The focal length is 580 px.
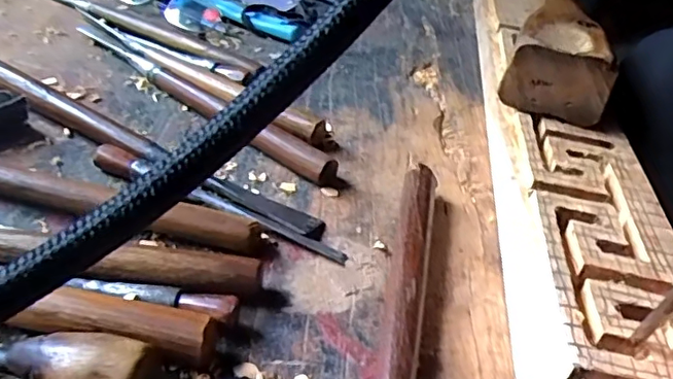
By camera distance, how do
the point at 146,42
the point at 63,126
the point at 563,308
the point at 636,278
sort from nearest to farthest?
the point at 563,308, the point at 636,278, the point at 63,126, the point at 146,42

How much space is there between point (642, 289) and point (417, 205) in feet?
0.361

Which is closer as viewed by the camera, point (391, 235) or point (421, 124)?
point (391, 235)

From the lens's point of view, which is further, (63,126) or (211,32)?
(211,32)

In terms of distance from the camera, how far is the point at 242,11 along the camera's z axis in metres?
0.513

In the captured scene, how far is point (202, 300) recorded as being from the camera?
24.1 centimetres

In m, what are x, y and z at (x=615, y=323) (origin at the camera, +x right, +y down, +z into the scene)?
(0.114, 0.055, 0.236)

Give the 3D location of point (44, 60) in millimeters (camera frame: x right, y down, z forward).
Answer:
(-210, -93, 416)

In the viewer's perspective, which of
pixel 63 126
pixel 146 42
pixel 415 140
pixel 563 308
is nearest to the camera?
pixel 563 308

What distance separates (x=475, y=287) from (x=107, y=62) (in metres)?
0.314

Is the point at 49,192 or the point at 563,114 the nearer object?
the point at 49,192

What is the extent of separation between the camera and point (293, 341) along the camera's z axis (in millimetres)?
247

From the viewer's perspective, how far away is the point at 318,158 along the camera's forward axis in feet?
1.082

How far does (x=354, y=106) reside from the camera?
0.424m

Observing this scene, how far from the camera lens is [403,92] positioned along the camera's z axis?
0.456 m

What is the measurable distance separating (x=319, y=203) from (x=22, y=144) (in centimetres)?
17.6

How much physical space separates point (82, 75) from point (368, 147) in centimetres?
20.8

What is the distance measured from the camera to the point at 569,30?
39.2cm

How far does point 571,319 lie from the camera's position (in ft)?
0.767

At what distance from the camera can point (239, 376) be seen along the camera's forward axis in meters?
0.230

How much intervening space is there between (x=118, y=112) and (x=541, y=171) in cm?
26.6

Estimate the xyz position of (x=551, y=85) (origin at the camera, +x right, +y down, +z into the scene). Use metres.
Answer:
(0.136, -0.065, 0.365)

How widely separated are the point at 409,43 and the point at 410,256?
318 mm
